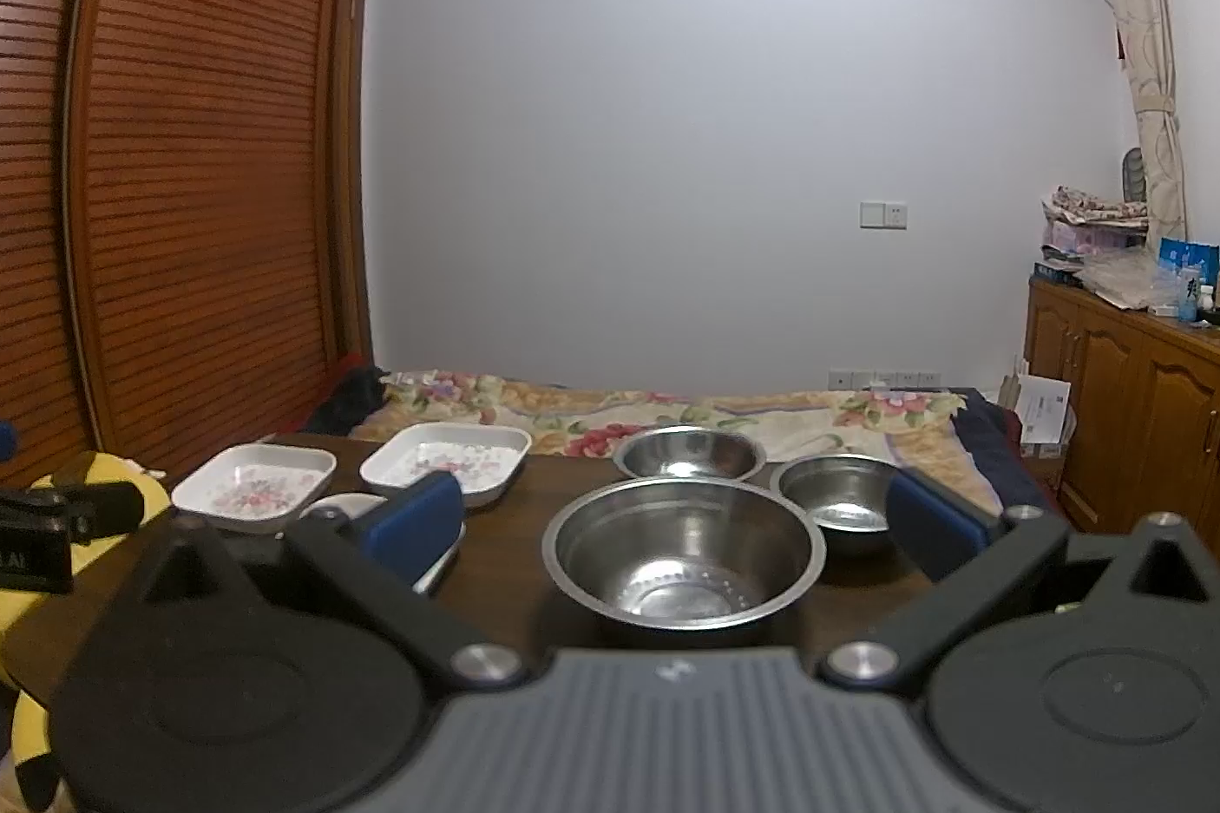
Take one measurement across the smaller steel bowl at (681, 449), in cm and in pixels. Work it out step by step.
Real size ≈ 13.5 cm
Opposite edges: (616, 450), (764, 454)
Apparent size = √((764 - 616)² + (454 - 450)²) = 148 px
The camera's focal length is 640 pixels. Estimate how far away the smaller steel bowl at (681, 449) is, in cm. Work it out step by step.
Depth = focal length · real size / apparent size = 640 · 13.5 / 148 = 58.4 cm
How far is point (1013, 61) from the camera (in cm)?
201.2
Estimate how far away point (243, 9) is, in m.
0.945
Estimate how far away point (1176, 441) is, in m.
1.204
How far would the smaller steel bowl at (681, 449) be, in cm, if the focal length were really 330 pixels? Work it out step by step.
Depth = focal length · real size / apparent size = 330 · 13.5 / 148 = 30.1 cm
